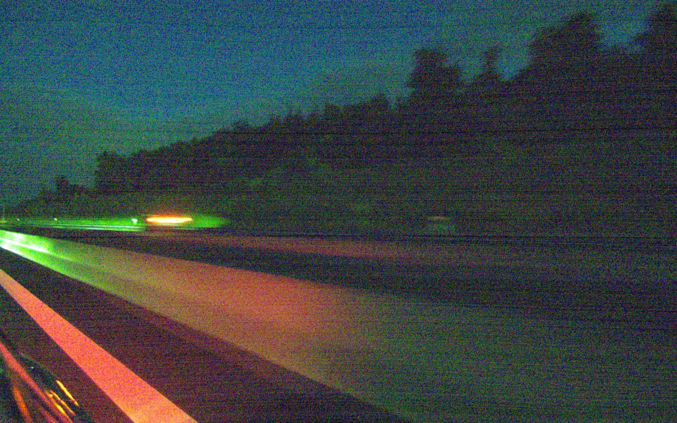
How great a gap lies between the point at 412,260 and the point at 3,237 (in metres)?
23.1

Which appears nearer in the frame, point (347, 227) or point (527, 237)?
point (527, 237)

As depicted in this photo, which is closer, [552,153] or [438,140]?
[552,153]

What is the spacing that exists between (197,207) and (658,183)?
52697 millimetres

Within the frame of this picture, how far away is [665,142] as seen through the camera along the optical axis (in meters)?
23.4

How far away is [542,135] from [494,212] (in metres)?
30.0

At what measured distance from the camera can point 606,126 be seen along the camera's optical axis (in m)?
42.8

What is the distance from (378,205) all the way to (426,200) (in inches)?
172

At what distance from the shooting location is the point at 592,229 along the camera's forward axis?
18.8 meters

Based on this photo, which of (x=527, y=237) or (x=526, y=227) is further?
(x=526, y=227)

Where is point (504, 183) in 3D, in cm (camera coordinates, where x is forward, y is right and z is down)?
(2660, 1295, -195)

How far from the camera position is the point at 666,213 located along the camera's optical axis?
18.0 meters

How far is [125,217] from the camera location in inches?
2634

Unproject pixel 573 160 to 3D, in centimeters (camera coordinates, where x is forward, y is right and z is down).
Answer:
(2548, 1744, -349)

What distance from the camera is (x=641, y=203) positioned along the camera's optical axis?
19.4m

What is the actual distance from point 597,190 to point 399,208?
13167mm

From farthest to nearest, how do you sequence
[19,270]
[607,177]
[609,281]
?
[607,177]
[19,270]
[609,281]

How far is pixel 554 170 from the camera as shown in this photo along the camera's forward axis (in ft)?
83.8

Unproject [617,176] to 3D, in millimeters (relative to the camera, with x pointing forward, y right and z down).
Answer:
(22061, 17845, -2051)

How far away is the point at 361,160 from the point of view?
2595 inches

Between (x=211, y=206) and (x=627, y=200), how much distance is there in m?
47.9

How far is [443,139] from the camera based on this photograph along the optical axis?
186ft

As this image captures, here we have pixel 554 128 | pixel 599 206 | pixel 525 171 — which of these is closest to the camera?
pixel 599 206
